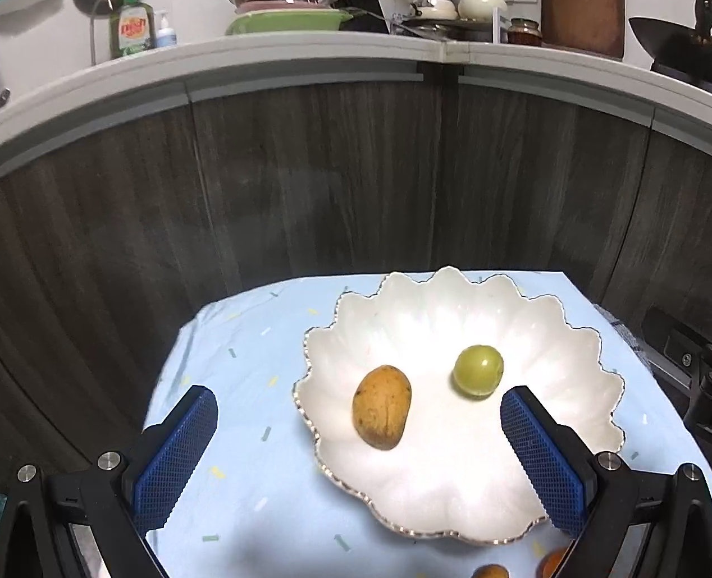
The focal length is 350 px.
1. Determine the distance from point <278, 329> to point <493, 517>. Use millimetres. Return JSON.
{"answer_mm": 303}
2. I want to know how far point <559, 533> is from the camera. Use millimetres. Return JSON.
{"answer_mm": 188}
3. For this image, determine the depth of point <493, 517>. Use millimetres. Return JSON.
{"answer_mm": 198}
